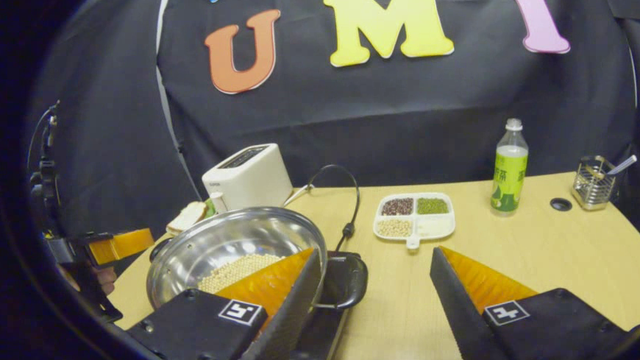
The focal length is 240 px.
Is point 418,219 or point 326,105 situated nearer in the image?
point 418,219

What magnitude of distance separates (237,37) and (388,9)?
1.666 ft

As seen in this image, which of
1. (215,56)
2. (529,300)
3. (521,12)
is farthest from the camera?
(215,56)

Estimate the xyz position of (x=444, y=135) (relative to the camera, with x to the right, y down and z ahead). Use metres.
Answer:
(0.365, -0.149, 0.618)

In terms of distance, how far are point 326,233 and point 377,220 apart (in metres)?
0.11

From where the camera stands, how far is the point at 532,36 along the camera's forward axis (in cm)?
34.4

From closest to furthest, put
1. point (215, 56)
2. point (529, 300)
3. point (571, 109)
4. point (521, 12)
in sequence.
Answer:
point (529, 300)
point (521, 12)
point (571, 109)
point (215, 56)

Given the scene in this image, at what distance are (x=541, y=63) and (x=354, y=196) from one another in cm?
73.4

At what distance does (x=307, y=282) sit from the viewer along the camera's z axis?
0.12 metres

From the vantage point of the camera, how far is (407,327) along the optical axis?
0.24 meters

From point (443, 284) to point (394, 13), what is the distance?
0.75 meters

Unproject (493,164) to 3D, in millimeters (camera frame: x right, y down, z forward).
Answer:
(538, -47, 597)

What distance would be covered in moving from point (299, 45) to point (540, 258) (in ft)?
2.83

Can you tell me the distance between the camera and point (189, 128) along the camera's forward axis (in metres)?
0.88

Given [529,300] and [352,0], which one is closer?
[529,300]

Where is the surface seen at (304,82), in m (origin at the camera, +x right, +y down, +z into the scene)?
(-0.062, -0.341, 0.688)

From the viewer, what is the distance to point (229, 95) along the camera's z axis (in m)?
0.76

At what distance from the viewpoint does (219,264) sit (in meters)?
0.33

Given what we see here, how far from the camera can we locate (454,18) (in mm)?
441

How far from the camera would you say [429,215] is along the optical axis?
439mm

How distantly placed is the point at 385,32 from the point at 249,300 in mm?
736

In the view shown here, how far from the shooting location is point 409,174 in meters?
0.71

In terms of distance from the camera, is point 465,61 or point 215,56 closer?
point 465,61
